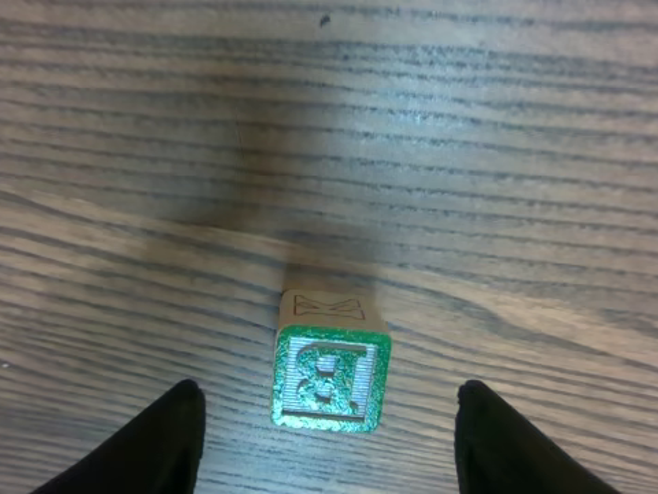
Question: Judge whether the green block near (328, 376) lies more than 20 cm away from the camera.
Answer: no

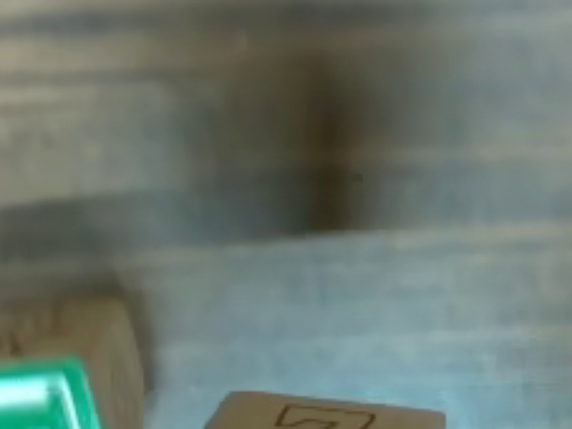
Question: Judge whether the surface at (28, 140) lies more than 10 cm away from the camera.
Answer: yes

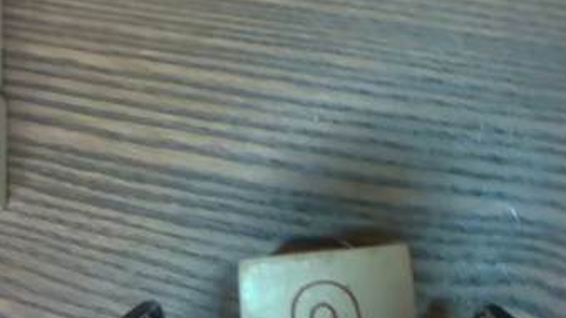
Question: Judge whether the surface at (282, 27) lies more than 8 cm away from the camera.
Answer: yes

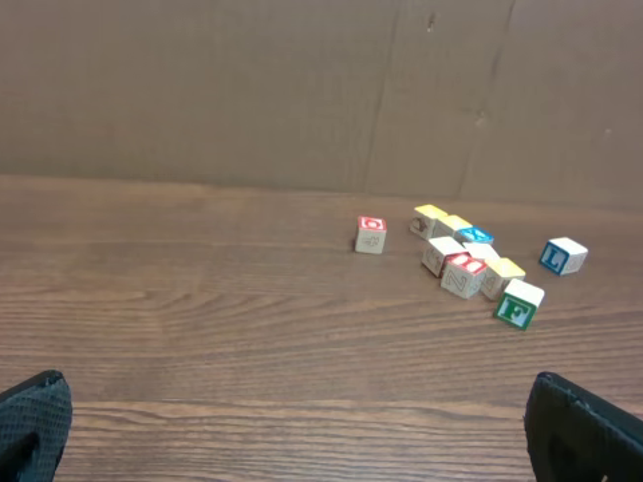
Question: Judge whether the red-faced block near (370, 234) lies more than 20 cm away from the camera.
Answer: yes

